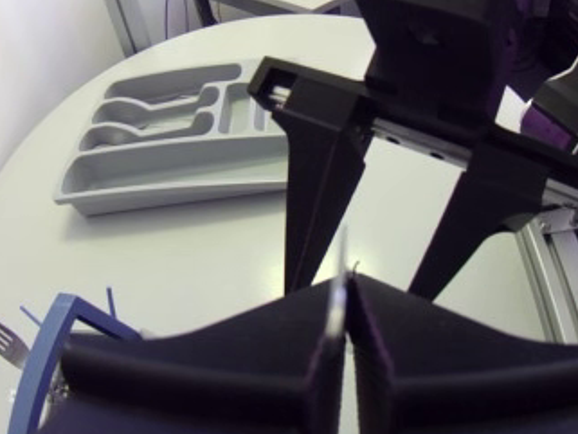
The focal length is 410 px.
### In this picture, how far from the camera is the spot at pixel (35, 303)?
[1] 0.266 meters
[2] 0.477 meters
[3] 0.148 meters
2

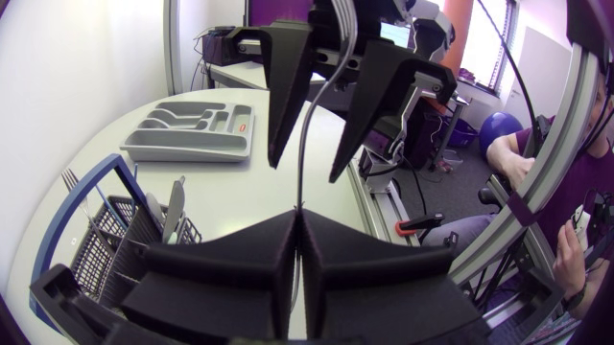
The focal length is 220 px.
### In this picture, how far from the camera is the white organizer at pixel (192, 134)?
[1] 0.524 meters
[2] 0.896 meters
1

